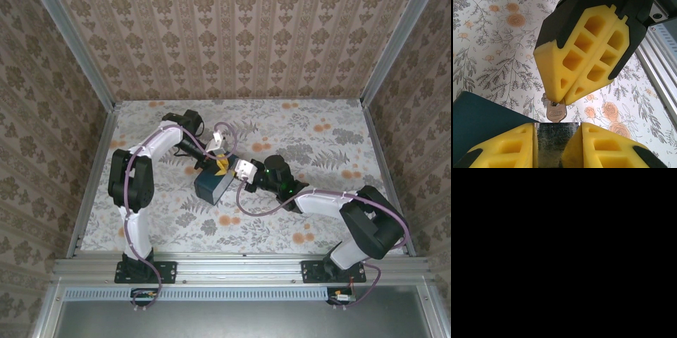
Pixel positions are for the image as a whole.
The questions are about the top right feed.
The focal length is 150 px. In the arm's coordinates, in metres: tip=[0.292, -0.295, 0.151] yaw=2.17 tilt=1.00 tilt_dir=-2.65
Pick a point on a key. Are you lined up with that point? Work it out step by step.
Key: pixel (557, 113)
Spot straight below the gripper: (557, 130)
Error right in the picture ≈ -0.001 m
Error up in the picture ≈ 0.009 m
Picture right, in the arm's axes = (cos(yaw), sin(yaw)) = (cos(2.17), sin(2.17)) = (-0.564, 0.826)
Picture up, in the arm's axes = (-sin(yaw), cos(yaw)) = (-0.826, -0.564)
Move = error right × picture right + error up × picture up = -0.001 × (-0.564, 0.826) + 0.009 × (-0.826, -0.564) = (-0.007, -0.006) m
Goal = tip + move = (0.292, -0.295) + (-0.007, -0.006) = (0.285, -0.301) m
Distance to move = √((-0.007)² + (-0.006)²) = 0.009 m
Lined up (within 0.02 m)? 0.009 < 0.02, so yes
